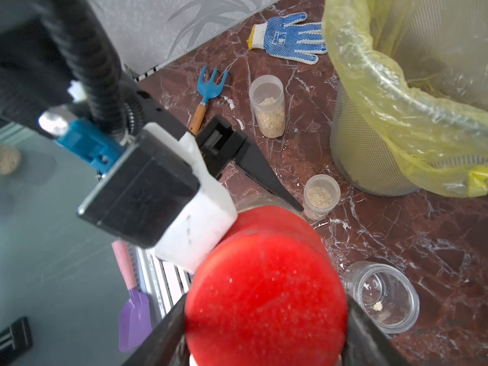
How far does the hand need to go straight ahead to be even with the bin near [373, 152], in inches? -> Approximately 8.0 inches.
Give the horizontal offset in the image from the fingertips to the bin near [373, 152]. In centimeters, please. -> Roughly 14.7 centimeters to the right.
